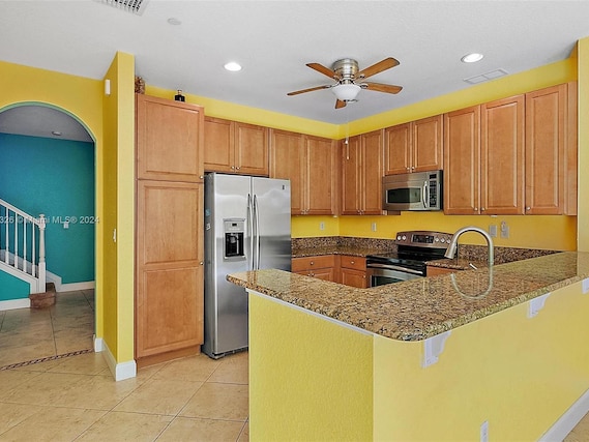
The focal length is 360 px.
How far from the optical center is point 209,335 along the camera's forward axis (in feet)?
11.2

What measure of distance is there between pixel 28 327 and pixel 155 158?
9.51ft

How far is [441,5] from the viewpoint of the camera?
221 centimetres

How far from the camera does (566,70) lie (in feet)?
9.57

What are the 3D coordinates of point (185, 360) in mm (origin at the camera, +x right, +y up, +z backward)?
(-1004, -1291, -3346)

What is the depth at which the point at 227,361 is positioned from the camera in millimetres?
3338

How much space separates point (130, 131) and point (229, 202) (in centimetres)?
102

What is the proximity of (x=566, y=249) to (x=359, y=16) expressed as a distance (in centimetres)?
253

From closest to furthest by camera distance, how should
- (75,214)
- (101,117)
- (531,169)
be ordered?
(531,169) < (101,117) < (75,214)

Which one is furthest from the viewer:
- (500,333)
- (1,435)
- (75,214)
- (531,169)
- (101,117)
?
(75,214)

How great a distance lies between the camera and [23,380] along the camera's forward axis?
9.60 ft

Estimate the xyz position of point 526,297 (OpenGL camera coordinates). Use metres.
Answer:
(0.82, -0.27, -1.28)

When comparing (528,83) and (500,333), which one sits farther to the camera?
(528,83)

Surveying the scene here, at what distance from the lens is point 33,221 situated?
560 cm

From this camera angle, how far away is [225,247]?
343 cm

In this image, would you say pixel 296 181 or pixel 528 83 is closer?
pixel 528 83

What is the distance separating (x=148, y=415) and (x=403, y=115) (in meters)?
3.88

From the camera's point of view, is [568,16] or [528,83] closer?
[568,16]

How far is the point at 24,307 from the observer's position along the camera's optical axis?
17.4ft

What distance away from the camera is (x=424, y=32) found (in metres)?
2.54

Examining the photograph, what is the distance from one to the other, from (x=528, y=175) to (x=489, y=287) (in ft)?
6.61

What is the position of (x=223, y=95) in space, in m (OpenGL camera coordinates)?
(-0.78, 1.37, -3.95)

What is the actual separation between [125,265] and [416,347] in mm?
2486
